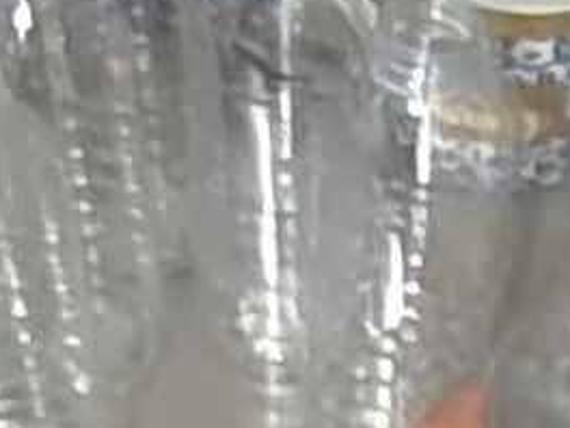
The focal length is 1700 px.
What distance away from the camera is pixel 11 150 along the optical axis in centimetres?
56.0

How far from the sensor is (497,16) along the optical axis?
0.639 metres

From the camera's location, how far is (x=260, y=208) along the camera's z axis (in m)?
0.583

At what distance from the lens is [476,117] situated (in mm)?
683

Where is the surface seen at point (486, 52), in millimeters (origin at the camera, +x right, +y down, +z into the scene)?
(74, -60, 640)

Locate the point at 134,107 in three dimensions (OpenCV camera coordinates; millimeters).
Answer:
(-53, -38, 600)

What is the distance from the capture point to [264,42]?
559 millimetres

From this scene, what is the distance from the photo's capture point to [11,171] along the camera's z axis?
22.09 inches

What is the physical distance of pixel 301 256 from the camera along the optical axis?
1.973 ft

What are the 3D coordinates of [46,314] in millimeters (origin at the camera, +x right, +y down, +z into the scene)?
(-84, 36, 599)

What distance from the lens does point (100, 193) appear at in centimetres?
61.5

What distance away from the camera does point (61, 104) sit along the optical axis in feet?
1.904
